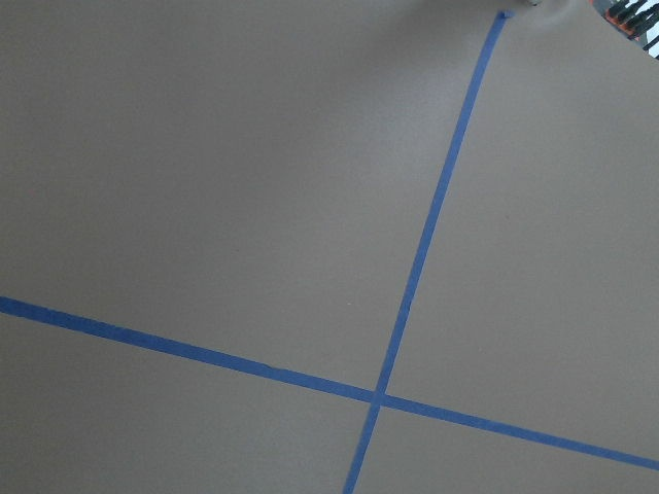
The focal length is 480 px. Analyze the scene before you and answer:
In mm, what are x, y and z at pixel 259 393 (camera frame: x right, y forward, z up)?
(-54, 366, -110)

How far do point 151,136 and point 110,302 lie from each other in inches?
4.61

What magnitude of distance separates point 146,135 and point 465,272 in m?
0.281

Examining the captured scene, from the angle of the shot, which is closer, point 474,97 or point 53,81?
point 53,81

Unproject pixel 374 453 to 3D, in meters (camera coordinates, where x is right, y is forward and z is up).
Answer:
(0.037, 0.402, -0.171)

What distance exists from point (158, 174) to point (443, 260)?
24.0cm

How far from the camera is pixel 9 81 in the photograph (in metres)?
0.299

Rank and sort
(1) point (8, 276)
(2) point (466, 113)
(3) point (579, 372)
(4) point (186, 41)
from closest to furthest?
(1) point (8, 276)
(4) point (186, 41)
(2) point (466, 113)
(3) point (579, 372)

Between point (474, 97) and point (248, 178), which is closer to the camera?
point (248, 178)

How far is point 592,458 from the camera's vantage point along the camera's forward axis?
490 millimetres

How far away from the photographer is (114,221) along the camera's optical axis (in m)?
0.325

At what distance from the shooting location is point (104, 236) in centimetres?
32.3

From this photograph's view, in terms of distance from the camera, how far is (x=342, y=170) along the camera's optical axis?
1.241ft

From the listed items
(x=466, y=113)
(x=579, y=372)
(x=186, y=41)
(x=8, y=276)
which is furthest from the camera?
(x=579, y=372)

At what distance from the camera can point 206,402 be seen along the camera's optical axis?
35.3cm

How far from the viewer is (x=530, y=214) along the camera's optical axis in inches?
17.47

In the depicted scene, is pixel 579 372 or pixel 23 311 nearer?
pixel 23 311

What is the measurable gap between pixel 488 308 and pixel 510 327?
3.2 cm

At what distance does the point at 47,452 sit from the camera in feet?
1.046

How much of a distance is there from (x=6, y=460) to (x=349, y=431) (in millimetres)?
242

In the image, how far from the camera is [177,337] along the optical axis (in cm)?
34.3

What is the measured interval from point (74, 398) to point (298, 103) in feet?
0.858

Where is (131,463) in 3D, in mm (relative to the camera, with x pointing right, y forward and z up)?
(-140, 337, -151)
